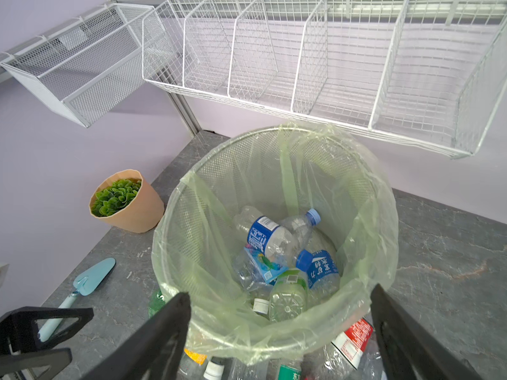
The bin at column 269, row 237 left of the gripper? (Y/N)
Y
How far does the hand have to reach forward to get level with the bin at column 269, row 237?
8.8 in
